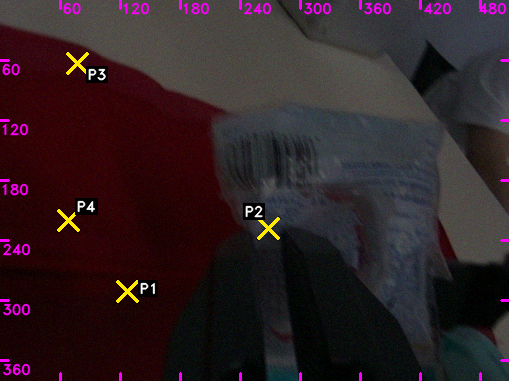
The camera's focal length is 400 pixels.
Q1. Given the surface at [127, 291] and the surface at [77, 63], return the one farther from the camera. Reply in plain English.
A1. The surface at [77, 63], it's more distant.

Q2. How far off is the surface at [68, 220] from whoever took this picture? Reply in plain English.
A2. Roughly 147mm from the viewpoint.

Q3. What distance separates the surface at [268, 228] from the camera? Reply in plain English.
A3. I'd estimate 105mm.

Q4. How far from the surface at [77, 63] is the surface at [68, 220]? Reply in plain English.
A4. ~97mm

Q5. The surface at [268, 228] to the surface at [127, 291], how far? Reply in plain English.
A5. Somewhere around 77mm.

